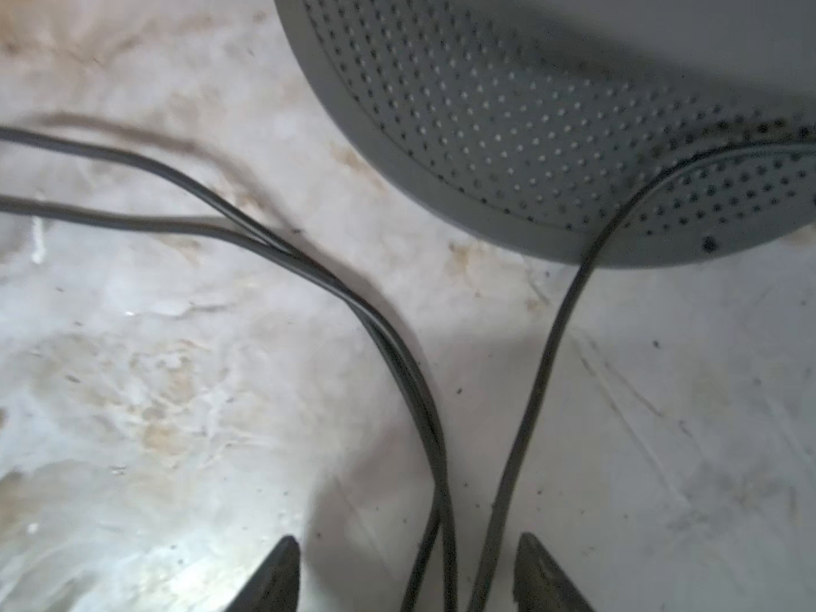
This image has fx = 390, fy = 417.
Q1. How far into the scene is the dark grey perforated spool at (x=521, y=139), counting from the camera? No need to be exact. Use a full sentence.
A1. From where the picture was taken, the dark grey perforated spool at (x=521, y=139) is about 10 centimeters away.

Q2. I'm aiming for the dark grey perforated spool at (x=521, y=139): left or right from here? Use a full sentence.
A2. From the hand's current position, the dark grey perforated spool at (x=521, y=139) is to the right.

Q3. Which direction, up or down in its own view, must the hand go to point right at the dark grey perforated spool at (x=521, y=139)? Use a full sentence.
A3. As shown by the wrist cam, the gripper reaches the dark grey perforated spool at (x=521, y=139) in aim by moving up.

